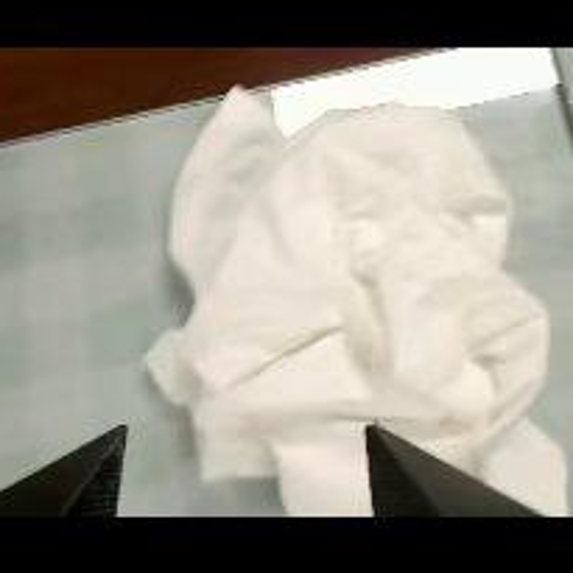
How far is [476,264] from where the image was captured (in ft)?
1.445

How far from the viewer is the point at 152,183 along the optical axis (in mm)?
467

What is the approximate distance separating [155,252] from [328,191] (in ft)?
0.424

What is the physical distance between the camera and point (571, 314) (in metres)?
0.430

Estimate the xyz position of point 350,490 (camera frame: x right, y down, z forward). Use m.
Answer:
(0.039, 0.124, 0.388)

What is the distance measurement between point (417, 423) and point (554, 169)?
0.207 m

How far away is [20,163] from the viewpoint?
1.548ft

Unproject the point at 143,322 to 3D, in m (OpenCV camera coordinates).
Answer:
(-0.097, 0.025, 0.429)

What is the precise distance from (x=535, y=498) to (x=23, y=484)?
33.4cm

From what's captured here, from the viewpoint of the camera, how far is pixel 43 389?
411mm

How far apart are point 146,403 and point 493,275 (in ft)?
0.800

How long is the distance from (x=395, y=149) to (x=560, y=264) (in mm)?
134

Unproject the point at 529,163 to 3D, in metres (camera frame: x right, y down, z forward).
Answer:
(0.170, -0.086, 0.469)

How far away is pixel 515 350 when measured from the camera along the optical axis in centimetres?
42.1

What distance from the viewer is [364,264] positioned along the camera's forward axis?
440 millimetres

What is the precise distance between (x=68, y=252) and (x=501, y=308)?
0.977 feet

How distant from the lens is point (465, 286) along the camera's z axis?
43.5 cm

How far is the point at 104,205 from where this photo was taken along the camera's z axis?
46.1 cm
